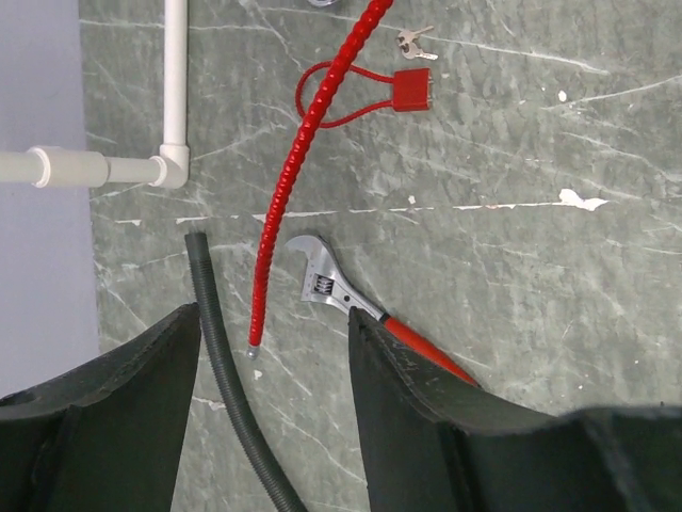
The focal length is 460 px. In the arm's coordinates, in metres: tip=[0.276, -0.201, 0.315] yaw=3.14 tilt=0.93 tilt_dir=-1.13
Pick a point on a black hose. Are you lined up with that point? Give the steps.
Black hose: at (261, 458)
Spot straight below the gripper: (456, 258)
Offset right in the picture: about -0.198 m
Offset up in the picture: about -0.231 m
Picture right, in the arm's axes = (cos(yaw), sin(yaw)) = (cos(3.14), sin(3.14)) = (-1.000, 0.002)
Picture up, in the arm's axes = (-sin(yaw), cos(yaw)) = (-0.002, -1.000)
Move = offset right * picture right + offset up * picture up = -0.198 * (-1.000, 0.002) + (-0.231) * (-0.002, -1.000) = (0.198, 0.231) m
Target = tip + move = (0.276, -0.201) + (0.198, 0.231) = (0.474, 0.030) m
Length of the move = sqrt(0.198^2 + 0.231^2) = 0.304 m
Lined up (within 0.02 m)? 0.304 >= 0.02, so no
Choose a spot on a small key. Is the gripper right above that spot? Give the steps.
Small key: at (411, 52)
Spot straight below the gripper: (456, 258)
Offset right in the picture: about -0.043 m
Offset up in the picture: about 0.184 m
Picture right, in the arm's axes = (cos(yaw), sin(yaw)) = (cos(3.14), sin(3.14)) = (-1.000, 0.002)
Picture up, in the arm's axes = (-sin(yaw), cos(yaw)) = (-0.002, -1.000)
Move = offset right * picture right + offset up * picture up = -0.043 * (-1.000, 0.002) + 0.184 * (-0.002, -1.000) = (0.043, -0.184) m
Target = tip + move = (0.276, -0.201) + (0.043, -0.184) = (0.319, -0.385) m
Length of the move = sqrt(0.043^2 + (-0.184)^2) = 0.189 m
Lined up (within 0.02 m)? 0.189 >= 0.02, so no
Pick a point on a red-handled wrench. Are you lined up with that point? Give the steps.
Red-handled wrench: at (329, 290)
Spot straight below the gripper: (456, 258)
Offset right in the picture: about -0.118 m
Offset up in the picture: about -0.037 m
Picture right, in the arm's axes = (cos(yaw), sin(yaw)) = (cos(3.14), sin(3.14)) = (-1.000, 0.002)
Picture up, in the arm's axes = (-sin(yaw), cos(yaw)) = (-0.002, -1.000)
Move = offset right * picture right + offset up * picture up = -0.118 * (-1.000, 0.002) + (-0.037) * (-0.002, -1.000) = (0.118, 0.037) m
Target = tip + move = (0.276, -0.201) + (0.118, 0.037) = (0.394, -0.164) m
Length of the move = sqrt(0.118^2 + 0.037^2) = 0.124 m
Lined up (within 0.02 m)? 0.124 >= 0.02, so no
